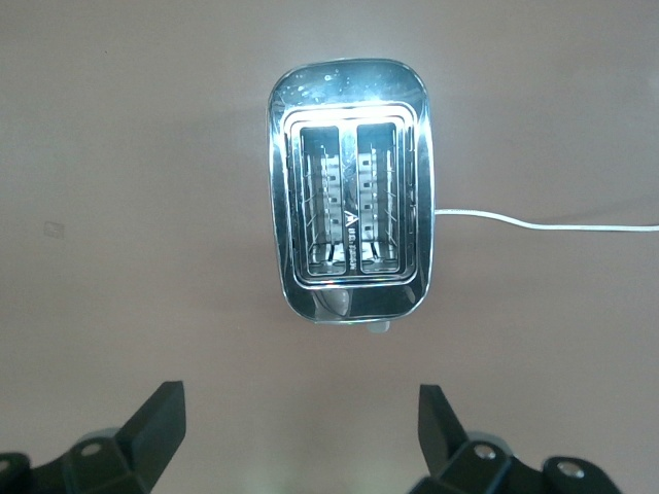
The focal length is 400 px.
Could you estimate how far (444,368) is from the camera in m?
0.60

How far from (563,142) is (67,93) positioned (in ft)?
2.22

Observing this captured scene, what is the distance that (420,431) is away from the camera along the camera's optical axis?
14.5 cm

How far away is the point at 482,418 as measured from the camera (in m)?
0.62

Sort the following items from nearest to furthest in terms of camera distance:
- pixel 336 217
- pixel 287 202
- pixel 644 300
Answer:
pixel 287 202
pixel 336 217
pixel 644 300

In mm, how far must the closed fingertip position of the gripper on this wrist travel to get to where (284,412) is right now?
503

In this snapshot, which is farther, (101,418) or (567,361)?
(101,418)

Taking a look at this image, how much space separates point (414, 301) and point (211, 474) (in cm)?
49.6

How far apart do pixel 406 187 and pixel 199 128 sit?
318mm

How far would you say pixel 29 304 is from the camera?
59.8 cm

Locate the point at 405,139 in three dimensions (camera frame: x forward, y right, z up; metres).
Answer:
(0.367, 0.067, 0.101)

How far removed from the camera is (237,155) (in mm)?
548

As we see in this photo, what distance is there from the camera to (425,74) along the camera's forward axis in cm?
52.2

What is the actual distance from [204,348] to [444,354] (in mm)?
363

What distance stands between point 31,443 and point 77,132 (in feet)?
1.67

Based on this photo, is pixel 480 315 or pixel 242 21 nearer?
pixel 242 21

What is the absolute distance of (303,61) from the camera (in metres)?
0.52

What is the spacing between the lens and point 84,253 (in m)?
0.58

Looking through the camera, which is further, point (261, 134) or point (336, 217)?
point (261, 134)

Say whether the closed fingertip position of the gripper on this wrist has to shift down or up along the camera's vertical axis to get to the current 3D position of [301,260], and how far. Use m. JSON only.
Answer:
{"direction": "up", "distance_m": 0.048}

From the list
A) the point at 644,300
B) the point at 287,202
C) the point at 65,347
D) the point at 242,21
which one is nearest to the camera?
the point at 287,202

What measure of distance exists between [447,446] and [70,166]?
24.52 inches

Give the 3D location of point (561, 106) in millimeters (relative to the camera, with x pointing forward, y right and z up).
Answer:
(524, 305, 189)

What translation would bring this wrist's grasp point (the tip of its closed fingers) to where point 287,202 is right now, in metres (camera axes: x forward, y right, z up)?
(0.215, -0.031, 0.104)

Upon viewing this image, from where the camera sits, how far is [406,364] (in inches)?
23.70

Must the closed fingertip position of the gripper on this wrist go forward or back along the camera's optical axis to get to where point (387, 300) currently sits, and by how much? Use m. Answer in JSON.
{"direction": "forward", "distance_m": 0.230}

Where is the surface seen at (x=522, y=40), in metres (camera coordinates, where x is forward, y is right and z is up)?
(0.510, 0.246, 0.269)
